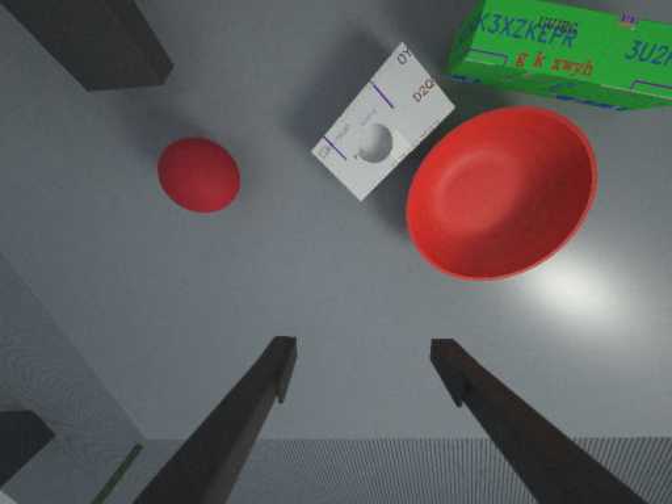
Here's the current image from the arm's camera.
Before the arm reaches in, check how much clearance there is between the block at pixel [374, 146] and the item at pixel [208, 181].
61 millimetres
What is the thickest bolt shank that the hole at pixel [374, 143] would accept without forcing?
26 millimetres
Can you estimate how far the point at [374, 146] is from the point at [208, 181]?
121 millimetres
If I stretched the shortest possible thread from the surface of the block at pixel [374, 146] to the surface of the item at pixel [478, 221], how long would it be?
9 millimetres
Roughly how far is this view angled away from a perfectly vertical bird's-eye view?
25°
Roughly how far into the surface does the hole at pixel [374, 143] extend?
9 millimetres
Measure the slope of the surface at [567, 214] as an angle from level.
59°
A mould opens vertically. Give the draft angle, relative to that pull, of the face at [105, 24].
50°
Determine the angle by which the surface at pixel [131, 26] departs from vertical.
0°
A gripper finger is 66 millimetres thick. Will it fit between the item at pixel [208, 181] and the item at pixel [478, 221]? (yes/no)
yes
